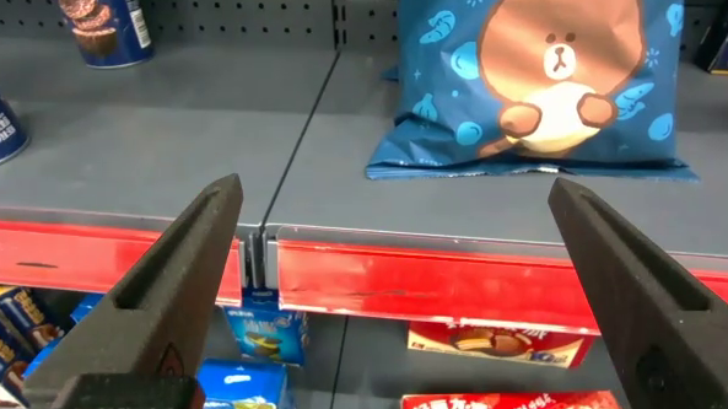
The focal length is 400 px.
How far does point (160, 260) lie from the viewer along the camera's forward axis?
0.087m

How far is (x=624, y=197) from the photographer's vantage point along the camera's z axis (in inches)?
9.55

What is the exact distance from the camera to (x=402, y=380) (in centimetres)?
57.6

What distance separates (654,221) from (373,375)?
1.489 feet

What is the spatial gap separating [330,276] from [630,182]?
0.202m

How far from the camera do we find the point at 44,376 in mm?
62

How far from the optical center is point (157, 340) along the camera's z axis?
0.072 meters

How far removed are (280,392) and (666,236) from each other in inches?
15.78

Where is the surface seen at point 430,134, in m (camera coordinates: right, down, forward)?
(0.042, -0.044, 0.250)

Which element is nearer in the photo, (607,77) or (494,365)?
(607,77)

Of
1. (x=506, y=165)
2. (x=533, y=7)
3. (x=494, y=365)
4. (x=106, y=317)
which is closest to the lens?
(x=106, y=317)

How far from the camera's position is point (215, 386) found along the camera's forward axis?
446 mm

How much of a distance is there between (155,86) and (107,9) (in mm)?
84

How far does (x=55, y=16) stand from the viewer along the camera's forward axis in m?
0.448

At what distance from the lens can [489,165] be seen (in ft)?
0.863

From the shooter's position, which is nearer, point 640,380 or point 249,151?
point 640,380

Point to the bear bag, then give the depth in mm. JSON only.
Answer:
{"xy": [544, 80], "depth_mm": 225}

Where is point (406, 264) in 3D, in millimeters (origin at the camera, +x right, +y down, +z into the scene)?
(23, 32, 215)
